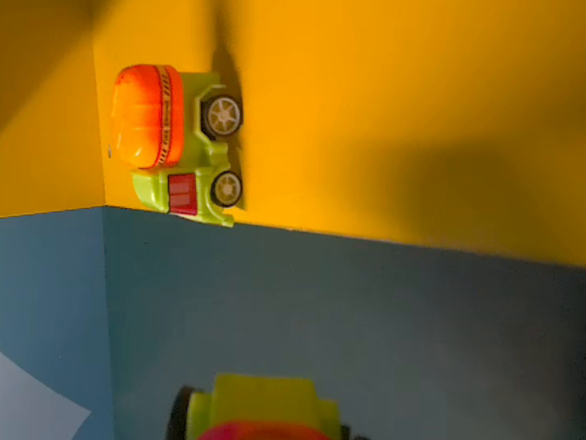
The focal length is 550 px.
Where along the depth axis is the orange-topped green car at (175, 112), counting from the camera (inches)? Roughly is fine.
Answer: 6
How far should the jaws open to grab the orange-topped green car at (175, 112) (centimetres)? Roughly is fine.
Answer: 4
